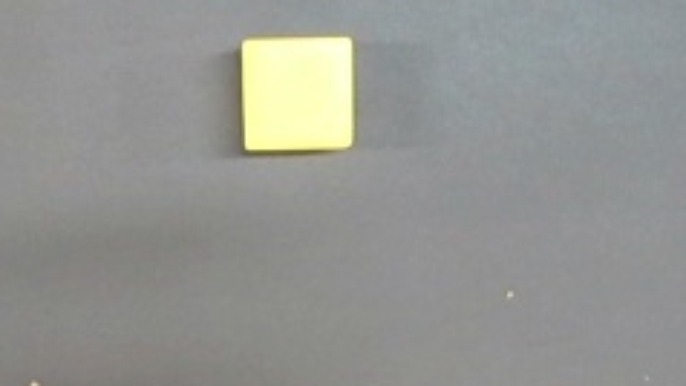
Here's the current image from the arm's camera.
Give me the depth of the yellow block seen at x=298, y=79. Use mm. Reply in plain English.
Measured from the camera, the yellow block seen at x=298, y=79 is 499 mm away.
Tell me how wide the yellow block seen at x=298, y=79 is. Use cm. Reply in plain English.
The yellow block seen at x=298, y=79 has a width of 4.9 cm.
